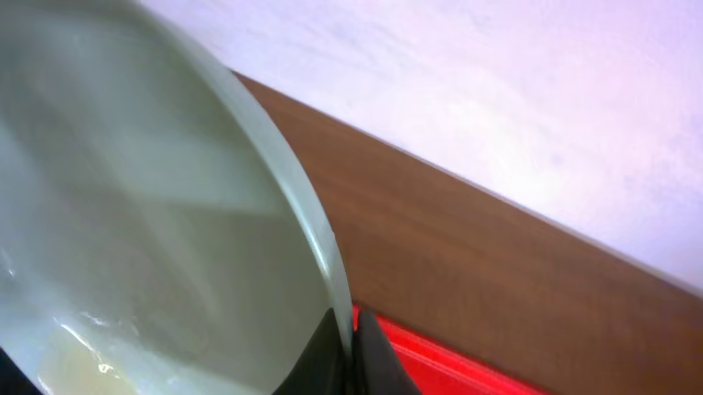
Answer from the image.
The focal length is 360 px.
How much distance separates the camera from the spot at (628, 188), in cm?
44.6

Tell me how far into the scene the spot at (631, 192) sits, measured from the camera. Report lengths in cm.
45.0

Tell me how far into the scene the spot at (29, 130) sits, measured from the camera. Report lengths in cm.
12.4

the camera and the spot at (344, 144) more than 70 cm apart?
No.

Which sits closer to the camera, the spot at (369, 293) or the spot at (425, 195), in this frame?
spot at (369, 293)

